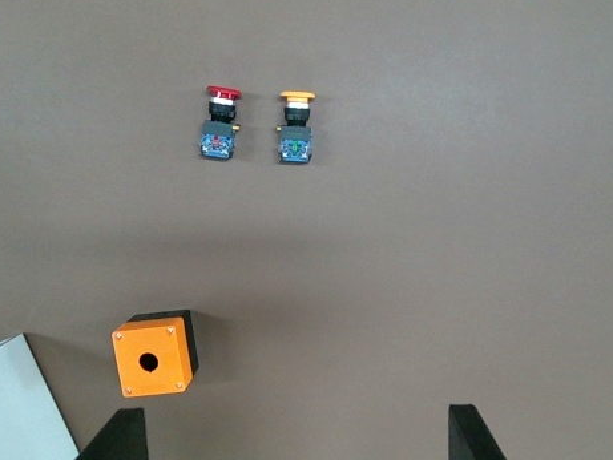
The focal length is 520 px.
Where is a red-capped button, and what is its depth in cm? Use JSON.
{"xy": [220, 92], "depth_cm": 56.1}
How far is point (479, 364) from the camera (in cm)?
63.1
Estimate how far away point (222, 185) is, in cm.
60.2
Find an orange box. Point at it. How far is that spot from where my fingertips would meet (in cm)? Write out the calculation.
Where the fingertips would meet: at (297, 415), depth ≈ 16.4 cm
Orange box: at (156, 345), depth ≈ 56.5 cm
Ahead = object depth - fingertip depth = 56.5 - 16.4 = 40.1 cm
Right of the fingertips ≈ -18.2 cm
Down from the fingertips ≈ 6.9 cm
Total distance = √(ahead² + right² + down²) = √(40.1² + (-18.2)² + 6.9²) = 44.6 cm
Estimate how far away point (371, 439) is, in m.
0.65
